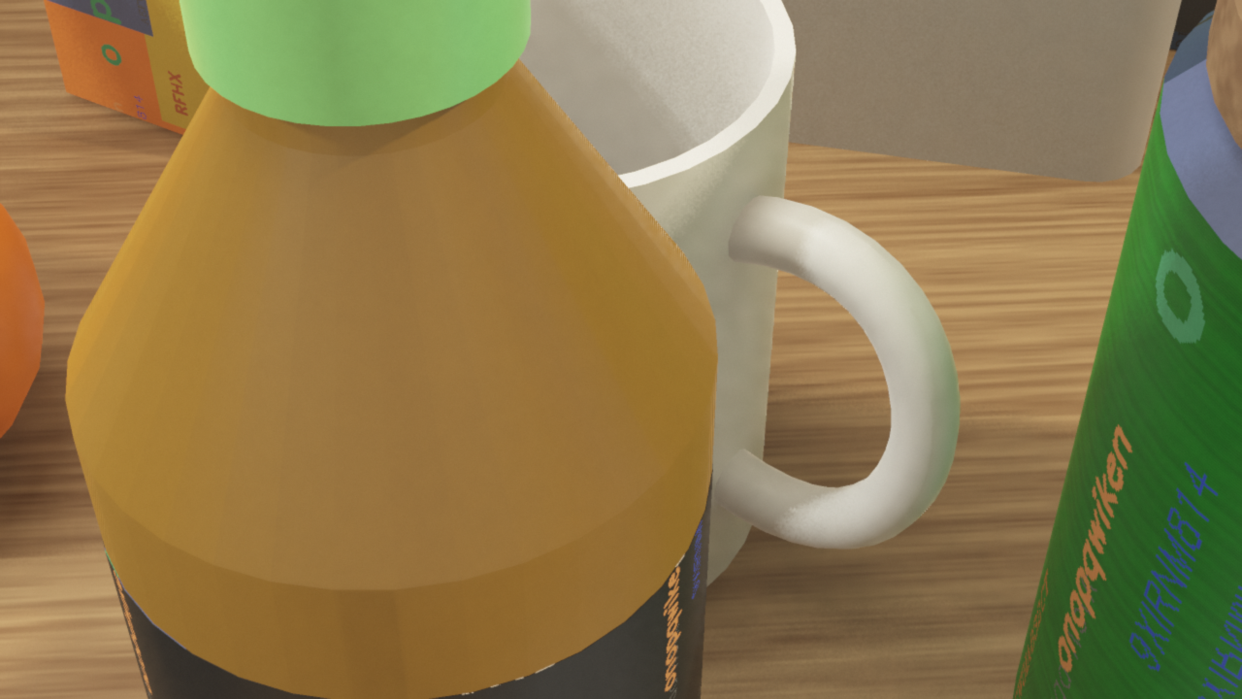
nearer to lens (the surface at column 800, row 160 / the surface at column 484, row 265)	The surface at column 484, row 265.
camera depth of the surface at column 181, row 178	16.3cm.
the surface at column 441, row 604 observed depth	16.3cm.
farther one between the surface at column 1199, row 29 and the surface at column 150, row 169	The surface at column 150, row 169.
